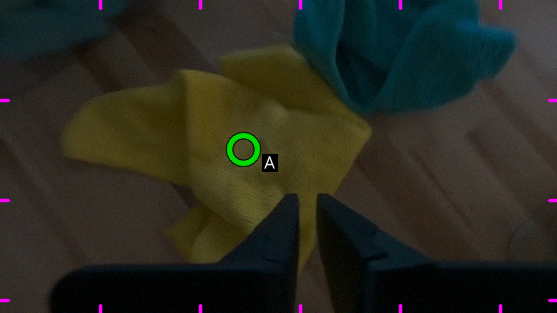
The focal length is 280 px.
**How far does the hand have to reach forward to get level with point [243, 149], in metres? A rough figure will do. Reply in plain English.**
Approximately 0.10 m.

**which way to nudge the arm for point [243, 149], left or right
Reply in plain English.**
Pretty sure it's left.

